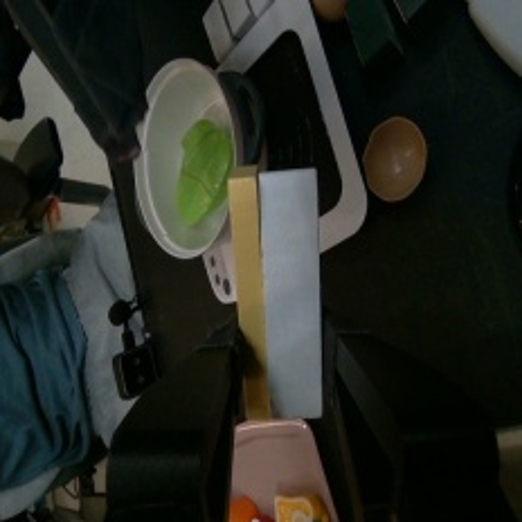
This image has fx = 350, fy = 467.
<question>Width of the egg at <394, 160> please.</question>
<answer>Just about 0.044 m.</answer>
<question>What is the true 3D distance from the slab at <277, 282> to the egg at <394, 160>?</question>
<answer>Roughly 0.176 m.</answer>
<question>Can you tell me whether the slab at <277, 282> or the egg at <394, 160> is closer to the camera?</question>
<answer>It looks like the slab is nearer.</answer>
